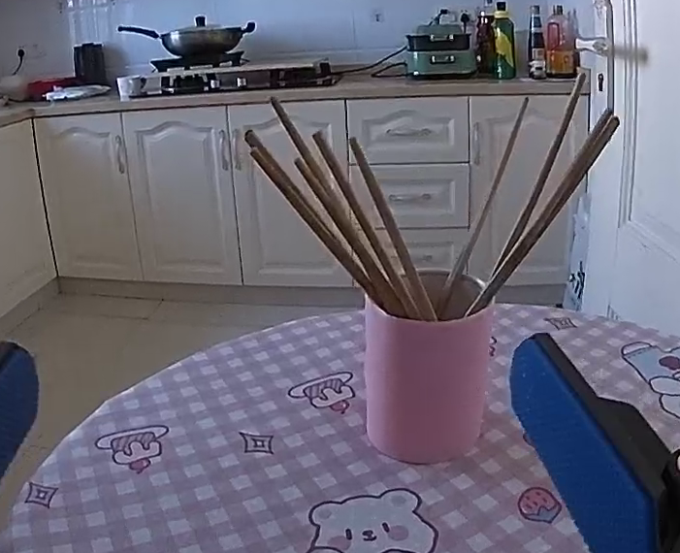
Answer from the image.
is the camera less than 0.59 feet away from the point at (449,302)
(yes/no)
=> no
Given the point at (189,188) and the point at (36,69), return the one closer to the camera.
=> the point at (189,188)
checking depth order, the point at (543,109) or the point at (232,224) nearer the camera?
=> The point at (543,109) is the nearer one.
Quick one: depth of the point at (79,123)?
=> The point at (79,123) sits about 6.5 feet away.
Tell me the distance from the viewpoint to the point at (275,139).
=> I'd estimate 6.3 feet.
